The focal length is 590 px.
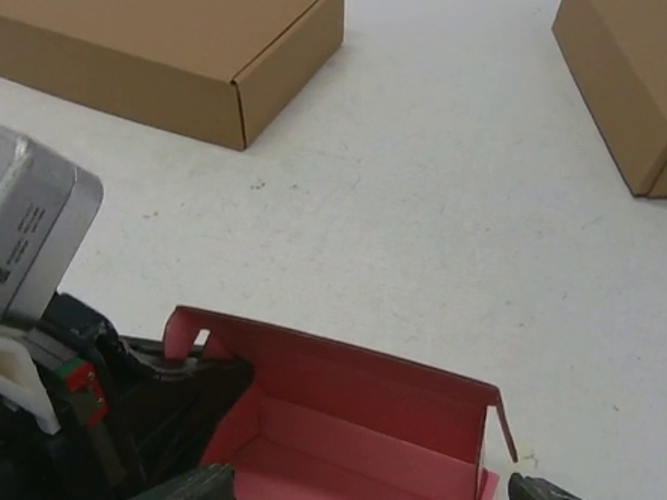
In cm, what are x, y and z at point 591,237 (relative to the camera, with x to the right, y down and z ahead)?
(17.0, -0.8, 38.0)

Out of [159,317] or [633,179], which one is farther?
[633,179]

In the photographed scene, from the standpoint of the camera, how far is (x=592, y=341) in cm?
33.2

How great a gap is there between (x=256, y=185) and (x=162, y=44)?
0.121 m

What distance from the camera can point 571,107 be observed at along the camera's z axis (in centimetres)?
46.4

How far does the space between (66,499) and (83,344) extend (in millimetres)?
46

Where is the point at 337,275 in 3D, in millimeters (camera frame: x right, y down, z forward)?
(3, 16, 363)

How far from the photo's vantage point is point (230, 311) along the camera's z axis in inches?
13.70

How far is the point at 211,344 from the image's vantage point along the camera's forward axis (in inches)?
9.99

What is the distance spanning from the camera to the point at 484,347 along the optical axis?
0.330 m

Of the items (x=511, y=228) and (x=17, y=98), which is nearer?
(x=511, y=228)

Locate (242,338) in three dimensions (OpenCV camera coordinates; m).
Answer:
(-0.039, 0.038, 0.256)

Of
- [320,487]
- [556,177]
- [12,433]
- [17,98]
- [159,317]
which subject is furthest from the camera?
[17,98]

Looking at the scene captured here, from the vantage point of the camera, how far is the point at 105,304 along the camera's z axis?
1.154ft

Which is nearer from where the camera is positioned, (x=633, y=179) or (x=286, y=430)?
(x=286, y=430)

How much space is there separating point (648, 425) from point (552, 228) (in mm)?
138

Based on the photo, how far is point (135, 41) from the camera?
0.427 m

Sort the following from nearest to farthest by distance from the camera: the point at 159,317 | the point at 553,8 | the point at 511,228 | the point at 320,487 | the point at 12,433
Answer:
the point at 12,433 → the point at 320,487 → the point at 159,317 → the point at 511,228 → the point at 553,8

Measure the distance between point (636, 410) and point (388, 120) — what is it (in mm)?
266

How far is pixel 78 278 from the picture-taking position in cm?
36.3

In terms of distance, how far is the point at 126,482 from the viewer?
0.193 m

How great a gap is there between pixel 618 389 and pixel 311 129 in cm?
27.5

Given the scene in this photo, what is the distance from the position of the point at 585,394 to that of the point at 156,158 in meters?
0.321
